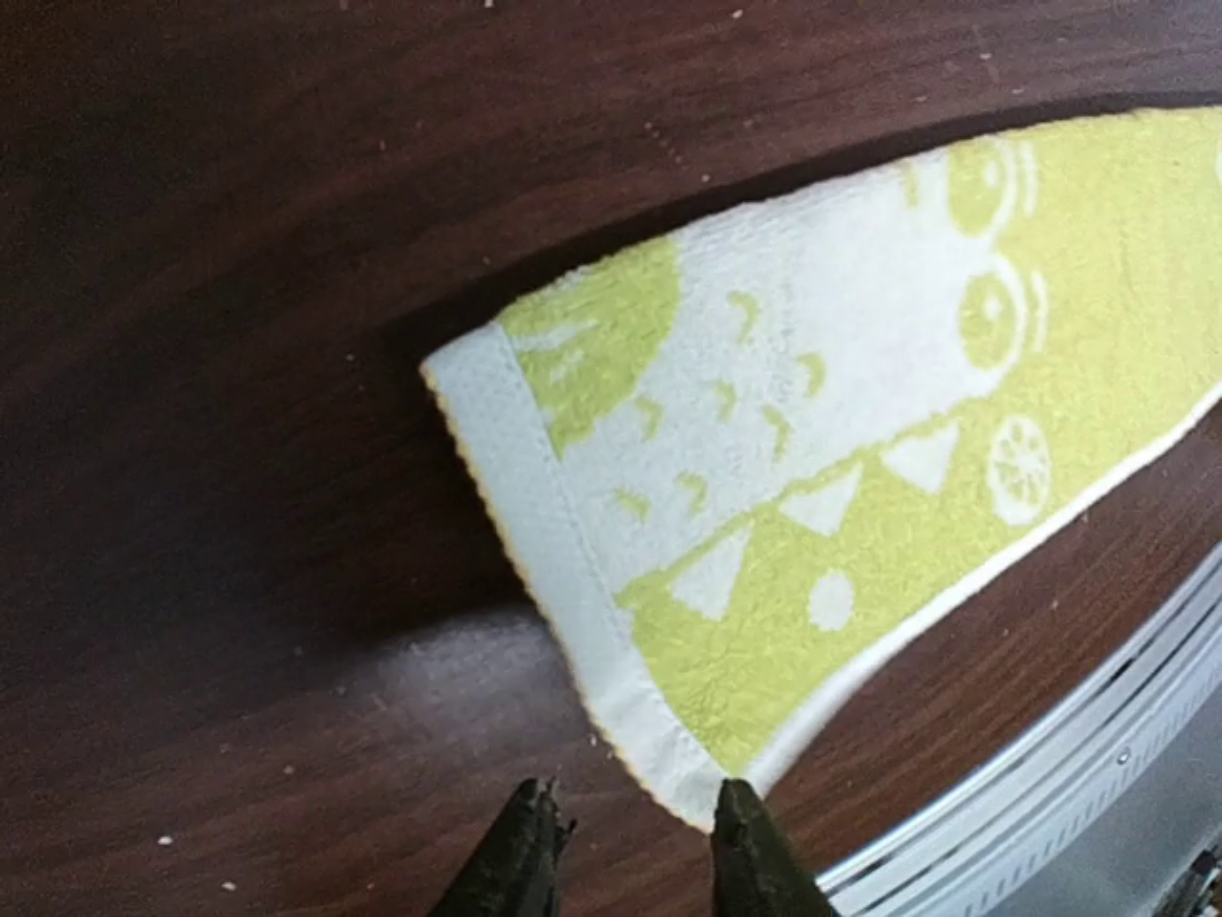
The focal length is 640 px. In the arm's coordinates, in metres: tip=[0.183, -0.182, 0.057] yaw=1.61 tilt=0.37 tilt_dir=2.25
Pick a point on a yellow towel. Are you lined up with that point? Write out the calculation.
Yellow towel: pixel (778, 428)
Spot straight below the gripper: (573, 680)
Gap right in the image ≈ 0.047 m
Gap up in the image ≈ 0.052 m
Image right, in the arm's axes = (cos(yaw), sin(yaw)) = (cos(1.61), sin(1.61)) = (-0.039, 0.999)
Image up, in the arm's axes = (-sin(yaw), cos(yaw)) = (-0.999, -0.039)
Move = gap right * image right + gap up * image up = 0.047 * (-0.039, 0.999) + 0.052 * (-0.999, -0.039) = (-0.054, 0.045) m
Target = tip + move = (0.183, -0.182) + (-0.054, 0.045) = (0.129, -0.137) m
Distance to move = sqrt((-0.054)^2 + 0.045^2) = 0.070 m
Lined up (within 0.02 m)? 0.070 >= 0.02, so no
